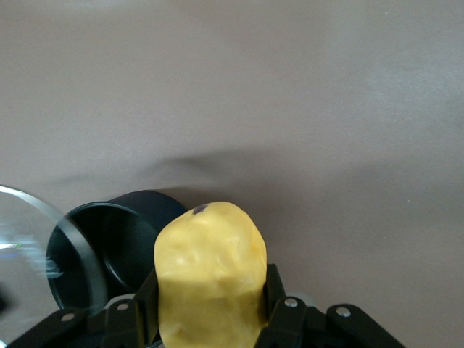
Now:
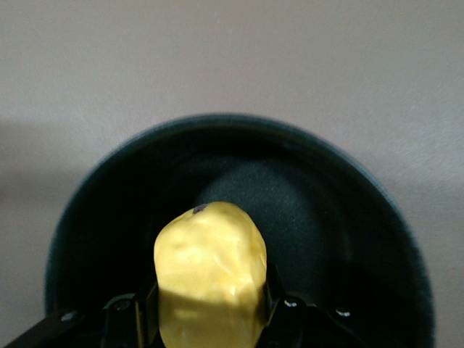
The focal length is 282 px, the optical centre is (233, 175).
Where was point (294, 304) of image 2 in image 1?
on the gripper
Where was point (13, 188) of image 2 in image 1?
[34, 233]
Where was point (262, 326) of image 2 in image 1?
moved
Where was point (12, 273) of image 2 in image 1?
[46, 278]
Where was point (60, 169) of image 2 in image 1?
[54, 219]
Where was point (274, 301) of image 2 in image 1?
on the gripper
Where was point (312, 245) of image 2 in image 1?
hidden
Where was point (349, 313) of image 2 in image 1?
on the gripper
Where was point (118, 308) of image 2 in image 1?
on the gripper
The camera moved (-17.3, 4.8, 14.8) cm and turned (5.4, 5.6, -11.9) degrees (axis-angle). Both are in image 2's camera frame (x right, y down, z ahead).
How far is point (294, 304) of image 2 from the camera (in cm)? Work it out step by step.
Same point in image 1: it moves with the camera, so can't triangulate
Depth ≈ 11.2 cm
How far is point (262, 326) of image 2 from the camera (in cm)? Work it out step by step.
Same point in image 1: it moved, so can't triangulate
Depth ≈ 12.8 cm
